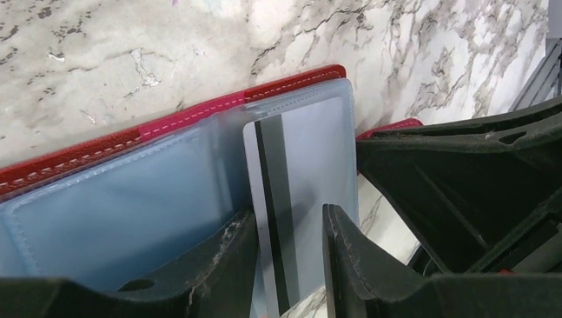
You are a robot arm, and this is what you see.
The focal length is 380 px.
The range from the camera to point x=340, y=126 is 16.7 cm.
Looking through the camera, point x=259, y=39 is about 14.2 cm away.
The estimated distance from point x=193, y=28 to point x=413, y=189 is 11.2 cm.
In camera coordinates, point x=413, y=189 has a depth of 16.5 cm.
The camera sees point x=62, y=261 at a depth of 10.5 cm.
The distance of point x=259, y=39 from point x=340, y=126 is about 5.2 cm.
